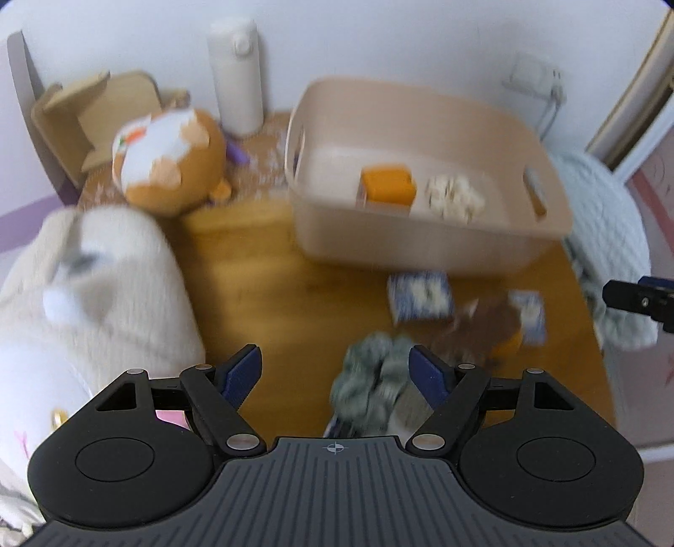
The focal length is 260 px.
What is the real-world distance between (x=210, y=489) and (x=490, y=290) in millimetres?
309

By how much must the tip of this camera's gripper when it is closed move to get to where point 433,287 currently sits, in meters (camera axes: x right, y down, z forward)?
(0.101, -0.029, 0.118)

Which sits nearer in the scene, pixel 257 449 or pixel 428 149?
pixel 257 449

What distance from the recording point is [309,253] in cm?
25.1

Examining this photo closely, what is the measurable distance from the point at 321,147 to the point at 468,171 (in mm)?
207

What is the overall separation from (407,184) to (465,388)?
8.11 inches

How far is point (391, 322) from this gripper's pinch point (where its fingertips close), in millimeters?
131

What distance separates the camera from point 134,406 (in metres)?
0.07

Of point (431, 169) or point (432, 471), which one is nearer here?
point (432, 471)

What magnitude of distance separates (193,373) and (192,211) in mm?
254

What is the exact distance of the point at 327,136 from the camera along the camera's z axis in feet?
0.94

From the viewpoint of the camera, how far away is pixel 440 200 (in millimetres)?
282

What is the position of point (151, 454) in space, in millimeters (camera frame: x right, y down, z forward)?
(-46, 43, 43)

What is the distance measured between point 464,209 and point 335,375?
0.23 metres

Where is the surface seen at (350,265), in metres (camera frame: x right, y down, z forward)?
(0.018, -0.016, 0.263)

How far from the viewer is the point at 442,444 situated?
0.05 m

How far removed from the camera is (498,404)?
0.08 m

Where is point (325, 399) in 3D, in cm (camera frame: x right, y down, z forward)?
(-0.6, 10.6, 21.9)

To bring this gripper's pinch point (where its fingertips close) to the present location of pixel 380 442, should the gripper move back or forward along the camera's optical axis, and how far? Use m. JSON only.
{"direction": "back", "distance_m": 0.074}

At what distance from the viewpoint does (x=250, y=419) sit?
21.1 cm

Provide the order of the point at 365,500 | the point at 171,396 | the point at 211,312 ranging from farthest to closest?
the point at 211,312
the point at 171,396
the point at 365,500

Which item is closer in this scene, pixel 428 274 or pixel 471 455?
pixel 471 455

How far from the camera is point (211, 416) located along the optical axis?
0.06 m

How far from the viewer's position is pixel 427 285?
0.25 m

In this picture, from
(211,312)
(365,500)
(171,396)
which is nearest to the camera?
(365,500)

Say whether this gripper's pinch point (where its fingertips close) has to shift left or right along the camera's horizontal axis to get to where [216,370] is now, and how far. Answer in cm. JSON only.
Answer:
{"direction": "left", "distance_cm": 4.6}

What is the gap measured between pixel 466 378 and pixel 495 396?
0.57 inches
